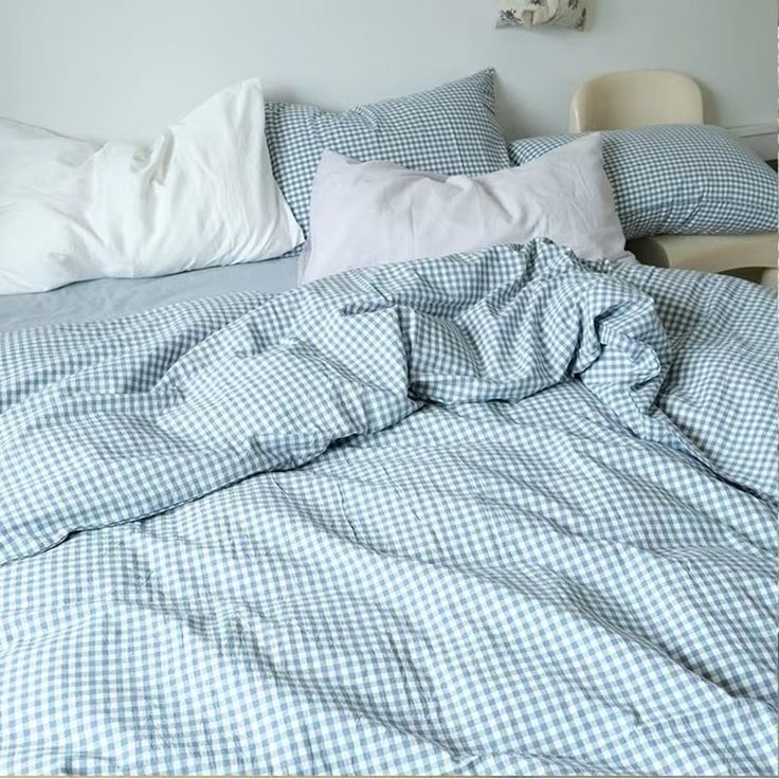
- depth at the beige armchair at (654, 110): 4.24 m
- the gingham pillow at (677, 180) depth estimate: 3.65 m
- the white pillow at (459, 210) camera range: 3.31 m
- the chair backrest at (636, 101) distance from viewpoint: 4.23 m
